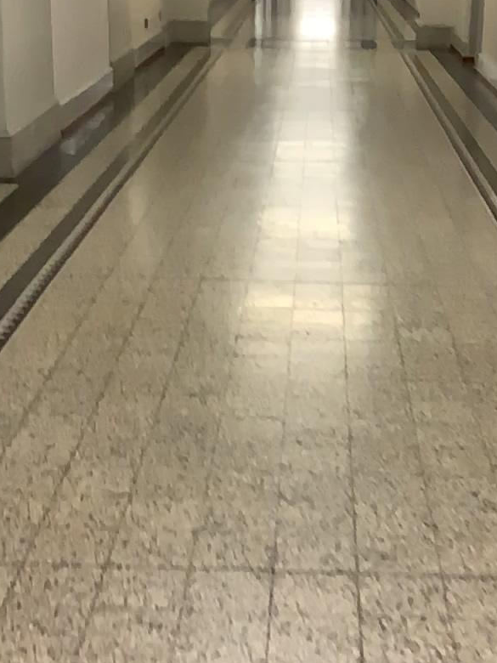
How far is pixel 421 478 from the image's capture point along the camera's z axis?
148 inches

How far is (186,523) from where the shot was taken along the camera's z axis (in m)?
3.48

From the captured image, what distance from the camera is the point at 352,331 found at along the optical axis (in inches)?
195

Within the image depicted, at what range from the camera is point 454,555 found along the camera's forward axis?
3324mm

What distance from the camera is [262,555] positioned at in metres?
3.32
